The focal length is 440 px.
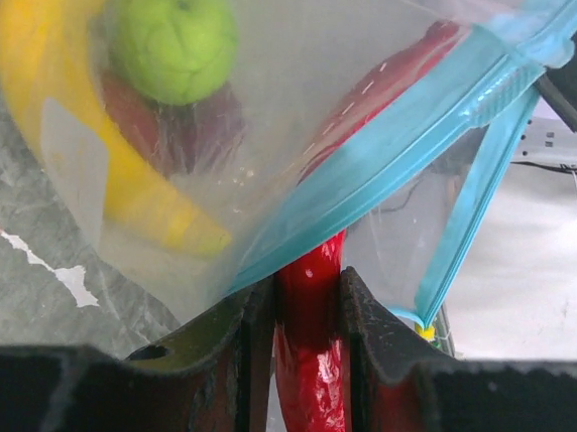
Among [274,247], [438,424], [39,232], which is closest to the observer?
[438,424]

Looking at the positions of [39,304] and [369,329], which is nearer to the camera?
[369,329]

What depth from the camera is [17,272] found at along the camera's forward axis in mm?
261

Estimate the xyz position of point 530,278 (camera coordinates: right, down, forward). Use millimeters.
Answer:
(761, 197, 1301)

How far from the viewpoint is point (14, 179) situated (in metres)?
0.253

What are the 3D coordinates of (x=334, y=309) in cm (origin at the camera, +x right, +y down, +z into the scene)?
(1.4, 2.8, 12.8)

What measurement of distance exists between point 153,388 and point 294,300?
8.1cm

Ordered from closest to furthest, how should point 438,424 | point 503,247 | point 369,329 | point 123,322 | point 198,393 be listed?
point 438,424 → point 198,393 → point 369,329 → point 123,322 → point 503,247

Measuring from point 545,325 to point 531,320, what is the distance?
5.3cm

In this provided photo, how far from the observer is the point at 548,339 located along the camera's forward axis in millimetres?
1465

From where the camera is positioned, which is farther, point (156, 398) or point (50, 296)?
point (50, 296)

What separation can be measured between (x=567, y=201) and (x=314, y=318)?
1.190 m

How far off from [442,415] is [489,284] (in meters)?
1.517

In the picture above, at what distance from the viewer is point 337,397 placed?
0.430 feet

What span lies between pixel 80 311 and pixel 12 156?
0.105 metres

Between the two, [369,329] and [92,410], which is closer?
[92,410]

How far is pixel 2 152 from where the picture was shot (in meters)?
0.247

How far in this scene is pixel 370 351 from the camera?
7.4 cm

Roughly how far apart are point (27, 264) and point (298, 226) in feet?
0.727

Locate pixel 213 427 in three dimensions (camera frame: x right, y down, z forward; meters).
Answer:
(-0.012, 0.033, 0.069)

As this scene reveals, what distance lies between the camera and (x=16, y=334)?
266 mm

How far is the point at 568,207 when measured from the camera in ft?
3.545

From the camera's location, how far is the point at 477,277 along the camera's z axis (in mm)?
1383
